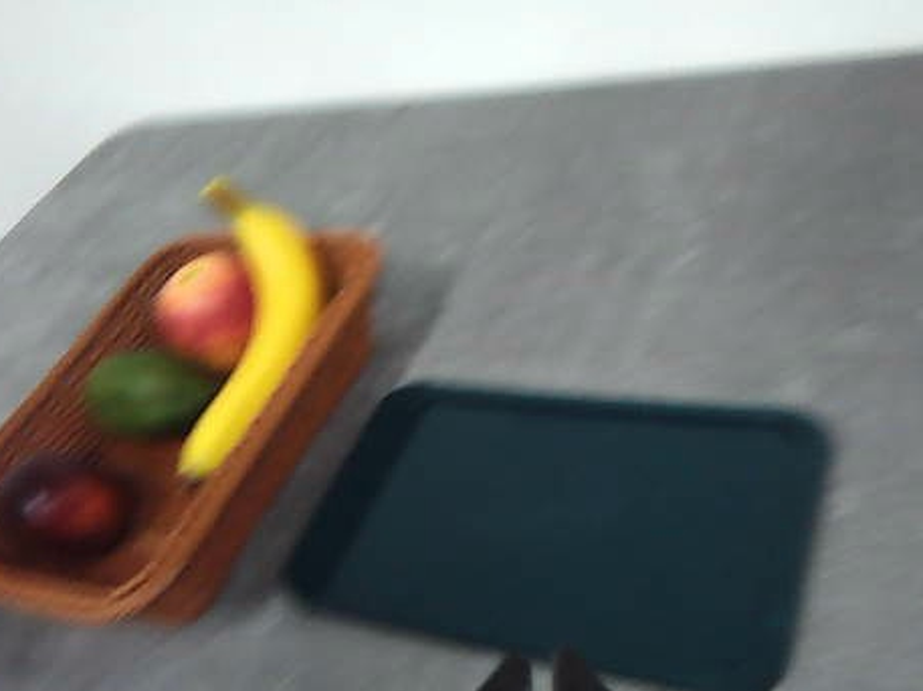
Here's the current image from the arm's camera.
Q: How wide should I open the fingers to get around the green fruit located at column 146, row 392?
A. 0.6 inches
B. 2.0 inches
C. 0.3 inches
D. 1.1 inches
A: B.
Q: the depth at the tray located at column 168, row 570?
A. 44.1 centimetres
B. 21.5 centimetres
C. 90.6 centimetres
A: A.
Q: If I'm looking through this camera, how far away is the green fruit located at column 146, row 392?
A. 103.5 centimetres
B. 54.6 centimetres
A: B.
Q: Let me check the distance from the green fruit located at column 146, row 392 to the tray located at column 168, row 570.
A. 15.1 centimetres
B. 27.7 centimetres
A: A.
